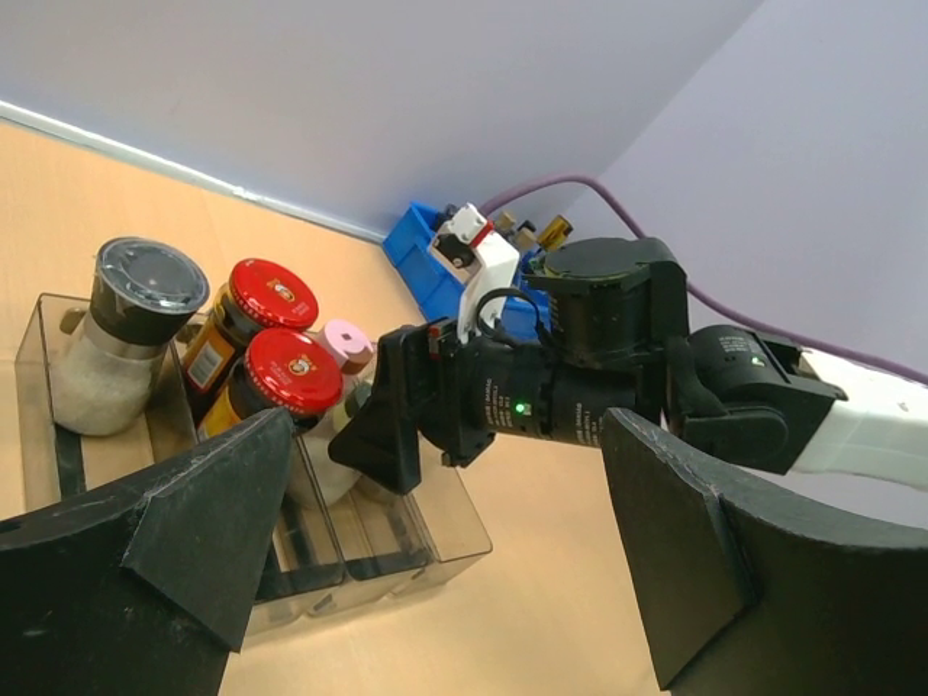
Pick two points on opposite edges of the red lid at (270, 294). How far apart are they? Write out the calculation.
Actual size ≈ 6.1 cm
Edges: (232, 272), (313, 320)
Size in the image = √((313 - 232)² + (320 - 272)²) = 94 px
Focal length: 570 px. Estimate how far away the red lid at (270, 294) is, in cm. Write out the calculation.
Distance = focal length × actual size / size in the image = 570 × 6.1 / 94 = 37.0 cm
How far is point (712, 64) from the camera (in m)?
0.92
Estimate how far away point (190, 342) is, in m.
0.41
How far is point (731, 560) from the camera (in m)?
0.08
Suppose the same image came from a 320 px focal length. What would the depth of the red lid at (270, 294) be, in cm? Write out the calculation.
Distance = focal length × actual size / size in the image = 320 × 6.1 / 94 = 20.8 cm
